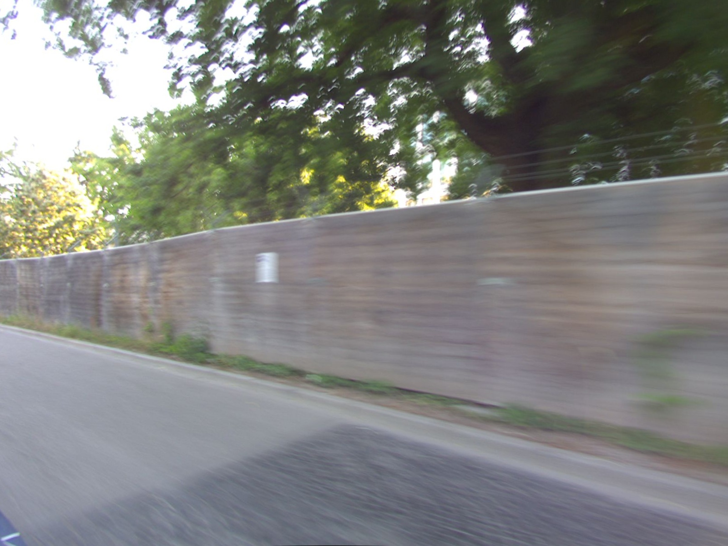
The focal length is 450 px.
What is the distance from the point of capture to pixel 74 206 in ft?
66.8

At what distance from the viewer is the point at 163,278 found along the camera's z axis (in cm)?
868

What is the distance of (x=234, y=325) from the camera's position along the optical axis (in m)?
7.10

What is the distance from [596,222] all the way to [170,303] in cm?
727

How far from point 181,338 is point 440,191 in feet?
33.1

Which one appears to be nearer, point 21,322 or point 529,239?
point 529,239

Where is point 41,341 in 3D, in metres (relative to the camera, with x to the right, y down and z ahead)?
(-8.36, 1.73, 11.23)

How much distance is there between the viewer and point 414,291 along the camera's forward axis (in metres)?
5.17

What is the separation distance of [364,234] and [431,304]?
1181 millimetres

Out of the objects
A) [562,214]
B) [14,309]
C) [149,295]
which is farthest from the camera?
[14,309]

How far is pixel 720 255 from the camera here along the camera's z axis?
3586mm

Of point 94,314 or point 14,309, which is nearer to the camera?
point 94,314

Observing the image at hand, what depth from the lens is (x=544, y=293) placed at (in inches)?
170

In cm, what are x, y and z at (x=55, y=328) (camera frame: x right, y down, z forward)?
(-806, 141, 1135)

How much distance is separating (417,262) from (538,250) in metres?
1.31

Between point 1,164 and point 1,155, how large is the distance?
81cm

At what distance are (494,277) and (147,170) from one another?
728 cm

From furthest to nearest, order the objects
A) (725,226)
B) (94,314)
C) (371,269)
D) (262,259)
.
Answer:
(94,314), (262,259), (371,269), (725,226)

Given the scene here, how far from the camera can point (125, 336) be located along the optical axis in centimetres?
950

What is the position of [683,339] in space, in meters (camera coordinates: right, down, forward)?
(2.47, 0.50, 3.71)

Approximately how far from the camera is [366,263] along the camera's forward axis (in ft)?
18.2

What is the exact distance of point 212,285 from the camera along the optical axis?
24.5ft

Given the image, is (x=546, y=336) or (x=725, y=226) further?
(x=546, y=336)
